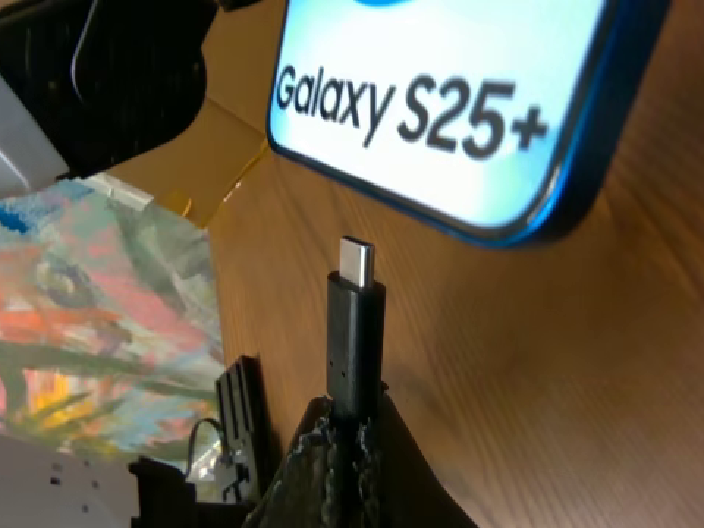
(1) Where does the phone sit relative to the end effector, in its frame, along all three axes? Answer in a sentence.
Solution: I can touch the phone with my fingertips by moving 0.014 meters to the right, 0.065 meters up and 0.011 meters back.
